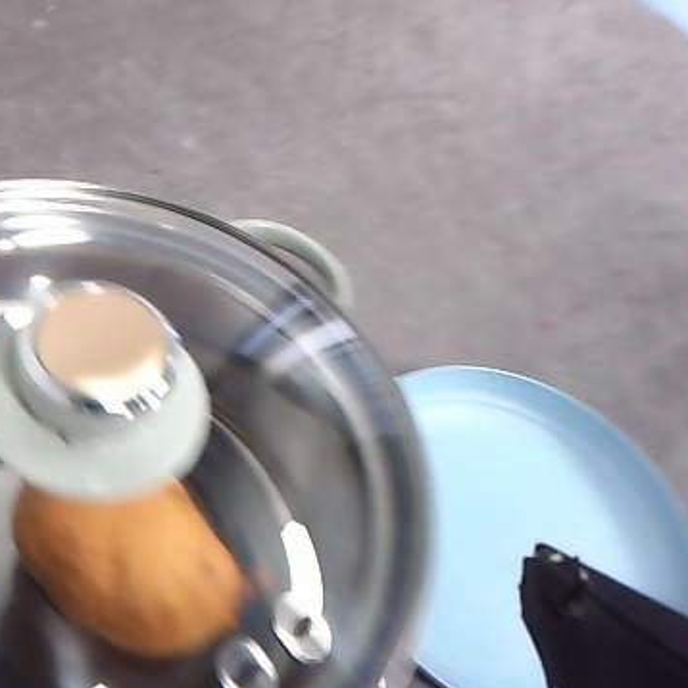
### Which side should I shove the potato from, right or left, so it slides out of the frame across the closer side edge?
right

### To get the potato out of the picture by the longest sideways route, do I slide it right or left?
right

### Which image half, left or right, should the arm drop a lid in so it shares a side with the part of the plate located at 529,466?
right

